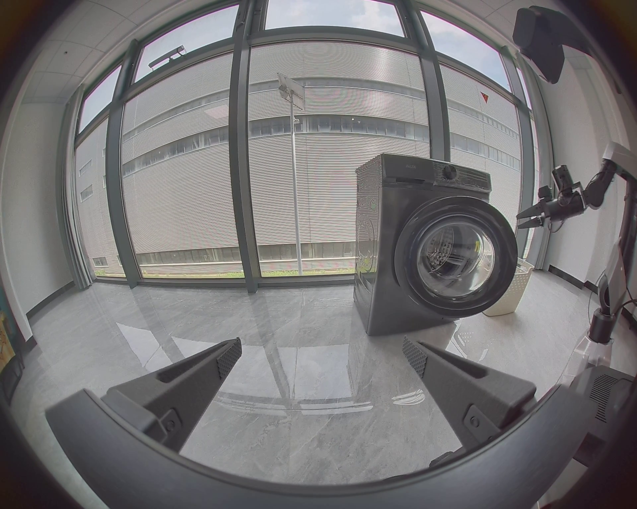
So how much further back is point column 271, row 203 than point column 461, row 213, then? Answer in a sentence.
Answer: Behind point column 461, row 213, at a greater camera distance, sits point column 271, row 203, by 623 mm.
How far from the camera would you say point column 230, row 206 is? Answer in a sentence.
Answer: In camera coordinates, point column 230, row 206 has a depth of 1208 mm.
Let me know the depth of point column 449, row 249. Answer in a sentence.
Answer: Relative to the camera, point column 449, row 249 sits at a depth of 683 mm.
Please tell me the depth of point column 171, row 255 as seen from the camera. Answer in a sentence.
Answer: From the look of it, point column 171, row 255 is 1331 mm from the camera.
Work out how far point column 271, row 203 is from point column 461, row 213. Answer in a sentence.
Answer: Point column 271, row 203 and point column 461, row 213 are 1161 mm apart.
In this picture, how far from the camera is point column 277, row 163? Answer in a sentence.
Answer: Point column 277, row 163 is at a depth of 1134 mm.
Point column 450, row 337 is how far from the camera? Answer in a sentence.
Answer: Looking through the camera, point column 450, row 337 is about 723 mm away.
Distance between point column 171, row 255 and point column 277, row 163 please
Answer in a sentence.
Answer: A straight line from point column 171, row 255 to point column 277, row 163 would be 1296 mm long.
